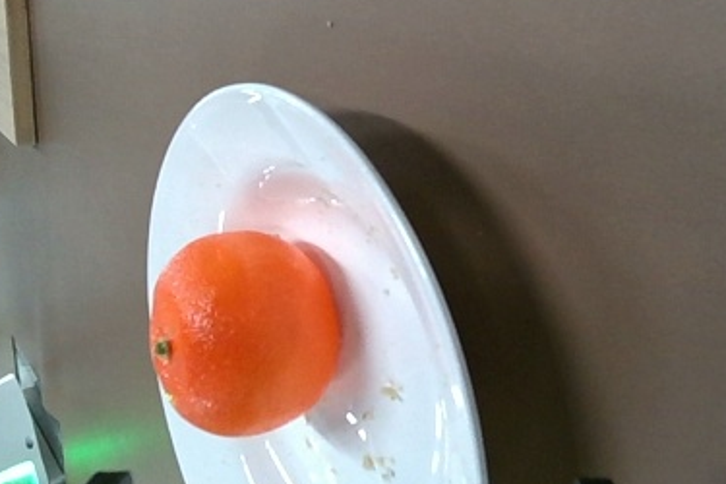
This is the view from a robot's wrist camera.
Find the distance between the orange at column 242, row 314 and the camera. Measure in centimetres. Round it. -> It's about 24 cm away.
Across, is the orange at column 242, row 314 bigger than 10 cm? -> no
